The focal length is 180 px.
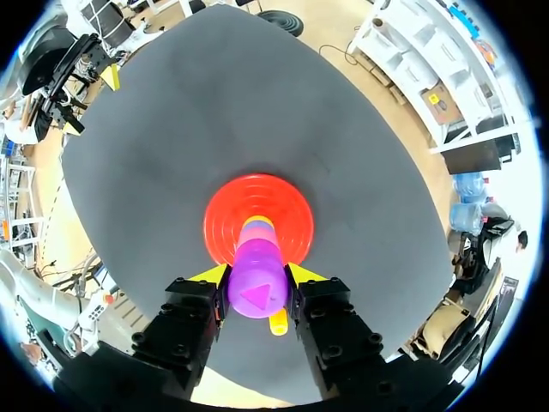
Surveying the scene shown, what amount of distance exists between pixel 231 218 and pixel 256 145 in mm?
122

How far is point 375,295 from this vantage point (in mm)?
287

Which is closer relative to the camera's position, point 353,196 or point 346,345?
point 346,345

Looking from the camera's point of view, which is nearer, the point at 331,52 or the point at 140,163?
the point at 140,163

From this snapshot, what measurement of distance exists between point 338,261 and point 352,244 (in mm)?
39

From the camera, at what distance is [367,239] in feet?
0.940

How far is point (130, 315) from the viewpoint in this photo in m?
0.384

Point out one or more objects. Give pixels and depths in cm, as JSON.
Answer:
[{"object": "purple cylinder", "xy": [256, 288], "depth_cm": 7.6}]

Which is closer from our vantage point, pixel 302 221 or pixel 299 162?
pixel 302 221

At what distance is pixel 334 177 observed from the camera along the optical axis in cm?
28.5

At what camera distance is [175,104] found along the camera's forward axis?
28.0 centimetres

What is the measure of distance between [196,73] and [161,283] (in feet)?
1.377

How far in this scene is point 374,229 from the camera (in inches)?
11.28

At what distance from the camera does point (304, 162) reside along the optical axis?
28.4cm

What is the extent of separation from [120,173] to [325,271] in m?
0.435

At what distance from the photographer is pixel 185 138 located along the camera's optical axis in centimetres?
28.1

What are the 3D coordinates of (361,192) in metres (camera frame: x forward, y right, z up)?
(0.286, 0.170, 0.013)

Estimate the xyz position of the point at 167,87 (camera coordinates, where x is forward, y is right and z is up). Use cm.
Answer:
(27.9, -19.6, 22.9)
